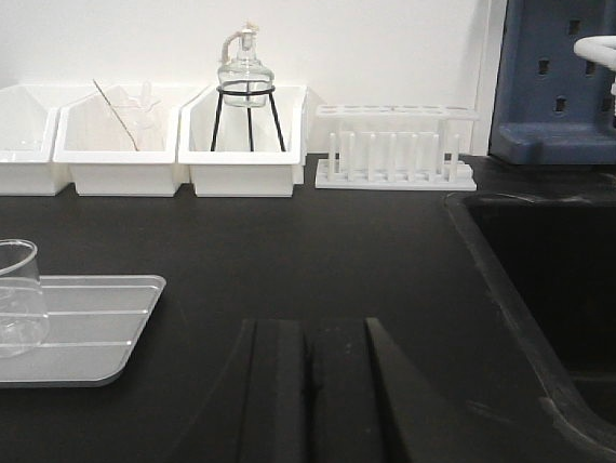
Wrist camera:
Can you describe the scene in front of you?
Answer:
I see a black worktop with a clear glass container on a grey metal tray at the left and a dark recessed basin at the right. Along the back are white bins, a glass vessel on a black tripod stand, and a white rack. An upright blue panel stands at the back right, and dark gripper fingers show at the bottom of the view.
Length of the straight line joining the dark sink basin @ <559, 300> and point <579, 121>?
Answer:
29.6cm.
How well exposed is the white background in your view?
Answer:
The white background is bright and evenly lit, though the dark areas lower down show little detail.
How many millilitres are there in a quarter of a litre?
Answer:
There are 250 millilitres in a quarter of a litre.
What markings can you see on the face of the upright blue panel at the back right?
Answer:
Small dark slots or holes
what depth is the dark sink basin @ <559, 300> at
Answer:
70.9cm.
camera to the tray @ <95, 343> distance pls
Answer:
41.6cm.
